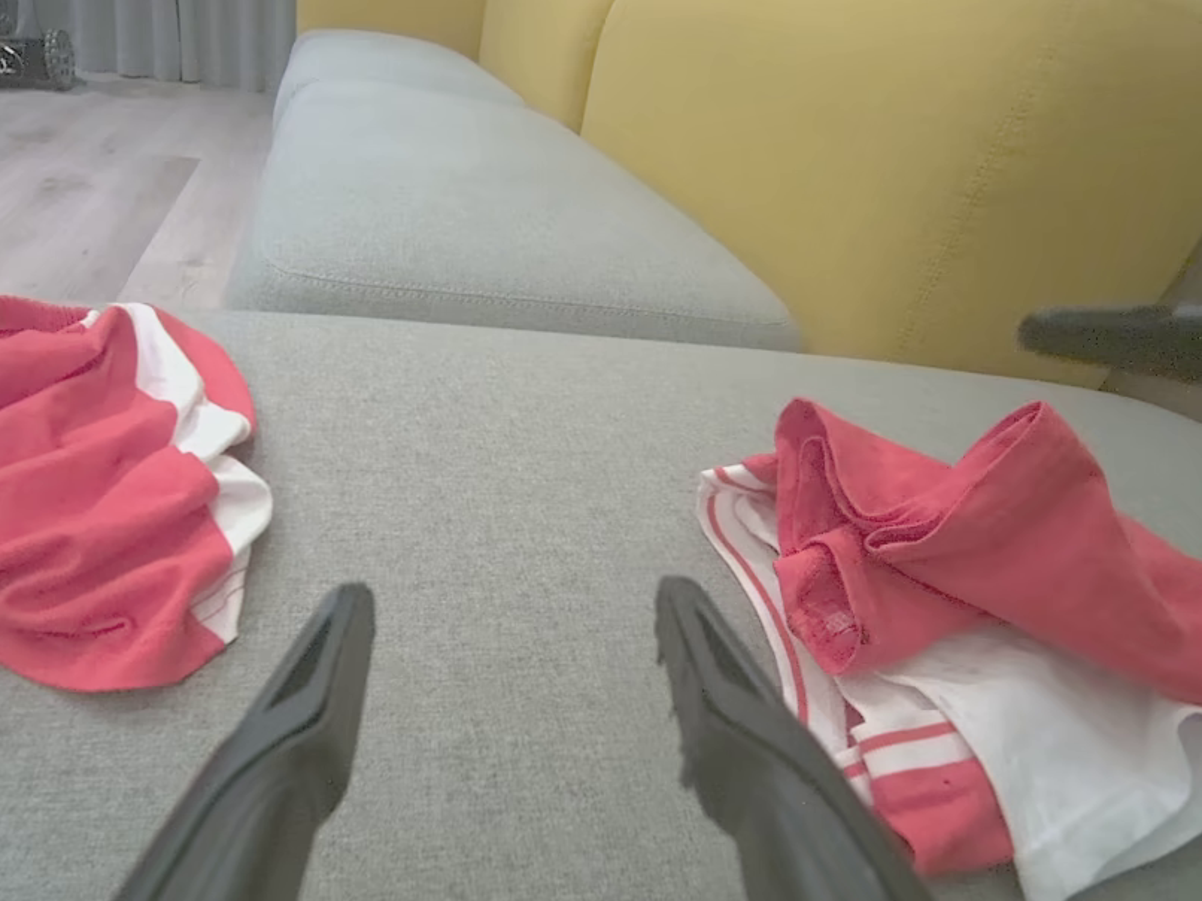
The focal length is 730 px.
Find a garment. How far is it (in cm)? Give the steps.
Pixel: (1050, 688)
Opposite edges: (845, 422), (1181, 843)
Size in pixels = √((1181 - 845)² + (843 - 422)²) = 539 px
Actual size ≈ 17.6 cm
Distance from the camera = focal length × actual size / size in pixels = 730 × 17.6 / 539 = 23.8 cm
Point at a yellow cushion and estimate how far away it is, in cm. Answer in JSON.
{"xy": [944, 139], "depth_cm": 63.4}
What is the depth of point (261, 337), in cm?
39.9
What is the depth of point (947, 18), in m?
0.645
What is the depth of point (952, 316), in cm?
68.4
